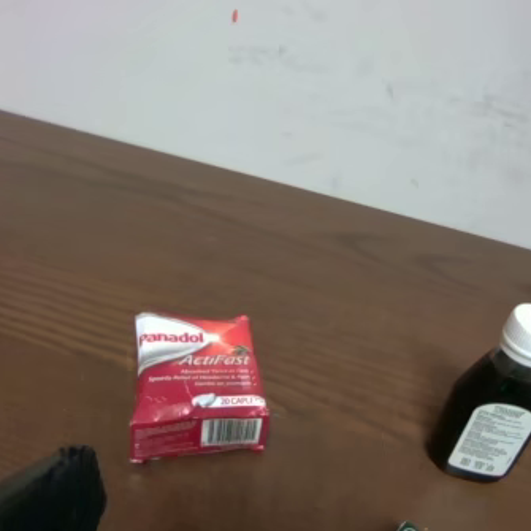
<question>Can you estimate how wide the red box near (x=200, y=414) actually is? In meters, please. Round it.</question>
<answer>Something like 0.06 meters.</answer>
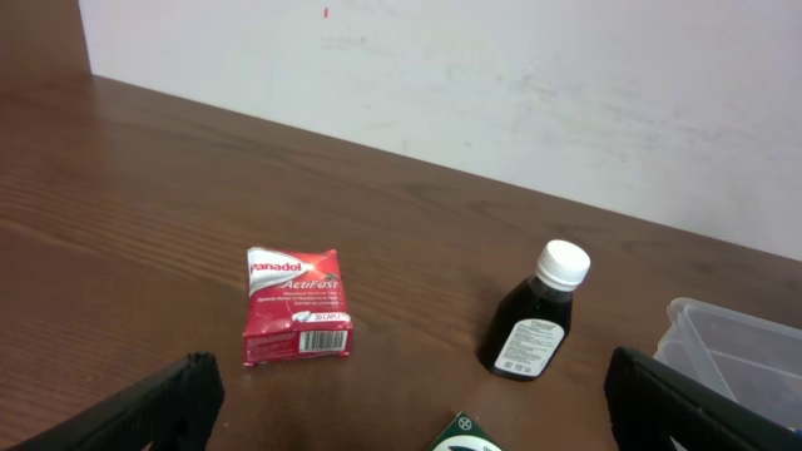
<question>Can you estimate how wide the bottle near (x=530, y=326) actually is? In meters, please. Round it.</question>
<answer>Something like 0.05 meters.</answer>
